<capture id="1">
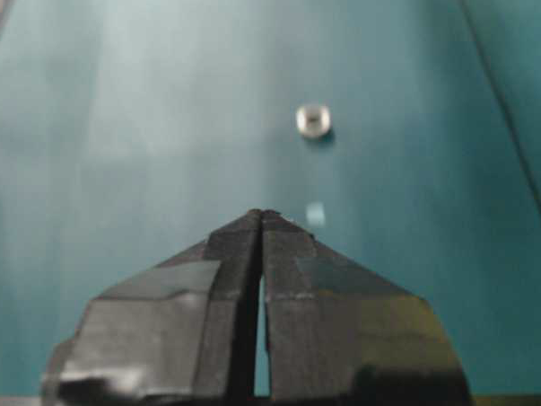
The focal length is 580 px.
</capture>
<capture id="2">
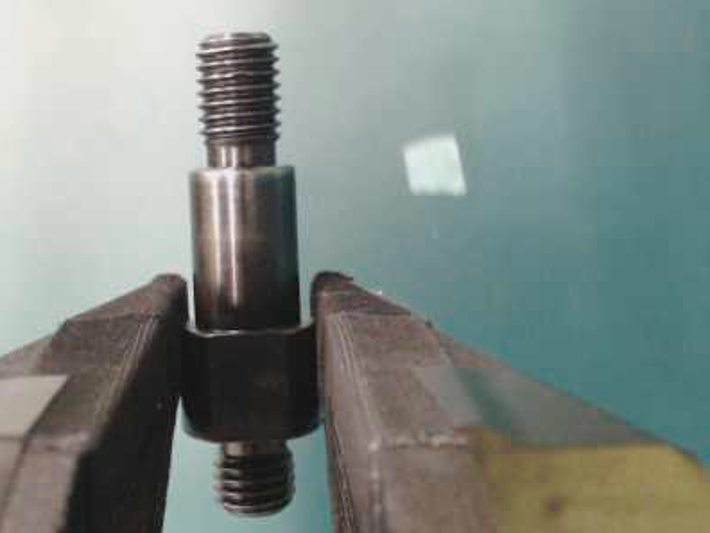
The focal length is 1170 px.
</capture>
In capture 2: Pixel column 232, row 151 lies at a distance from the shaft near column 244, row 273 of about 0.017 m.
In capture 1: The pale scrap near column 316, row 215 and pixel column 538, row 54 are 0.213 m apart.
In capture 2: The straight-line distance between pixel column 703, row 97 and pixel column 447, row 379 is 0.169 m.
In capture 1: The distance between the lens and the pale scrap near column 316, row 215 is 0.398 m.
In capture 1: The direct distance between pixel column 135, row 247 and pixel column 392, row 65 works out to 0.239 m.
